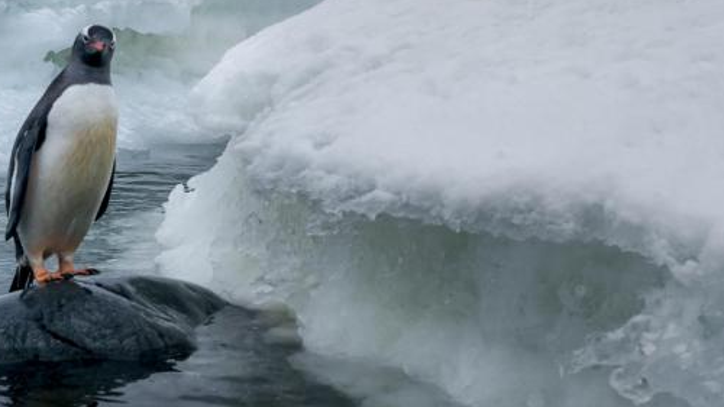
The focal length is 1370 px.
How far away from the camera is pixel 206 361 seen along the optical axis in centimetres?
539

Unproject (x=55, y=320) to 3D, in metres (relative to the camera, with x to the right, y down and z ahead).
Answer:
(-1.24, 0.47, 5.47)

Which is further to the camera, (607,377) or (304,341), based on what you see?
(304,341)

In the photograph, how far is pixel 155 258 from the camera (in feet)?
24.4

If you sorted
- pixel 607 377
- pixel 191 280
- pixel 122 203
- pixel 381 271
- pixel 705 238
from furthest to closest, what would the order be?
pixel 122 203
pixel 191 280
pixel 381 271
pixel 607 377
pixel 705 238

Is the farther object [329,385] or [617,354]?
[329,385]

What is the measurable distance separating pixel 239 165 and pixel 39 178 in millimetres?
942

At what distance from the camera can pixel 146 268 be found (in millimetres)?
7201

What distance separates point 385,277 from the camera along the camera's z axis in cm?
516

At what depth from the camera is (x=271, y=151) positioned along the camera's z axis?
5.38 meters

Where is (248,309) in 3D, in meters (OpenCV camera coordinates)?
(-0.51, 0.48, 6.17)

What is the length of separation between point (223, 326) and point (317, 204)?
1.06 meters

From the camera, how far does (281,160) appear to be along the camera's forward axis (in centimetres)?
528

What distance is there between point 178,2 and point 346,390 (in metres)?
9.08

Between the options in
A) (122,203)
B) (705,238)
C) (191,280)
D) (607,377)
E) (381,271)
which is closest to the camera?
(705,238)

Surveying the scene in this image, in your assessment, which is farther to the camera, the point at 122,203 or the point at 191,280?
the point at 122,203

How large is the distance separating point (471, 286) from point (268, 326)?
52.7 inches

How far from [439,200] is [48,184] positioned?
2.01 m

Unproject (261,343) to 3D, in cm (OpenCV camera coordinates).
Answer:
(-41, 58, 562)

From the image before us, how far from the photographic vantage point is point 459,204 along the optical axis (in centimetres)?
428

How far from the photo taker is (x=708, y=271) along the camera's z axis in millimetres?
3511

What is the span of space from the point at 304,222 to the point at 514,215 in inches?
63.7

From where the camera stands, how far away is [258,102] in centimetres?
627
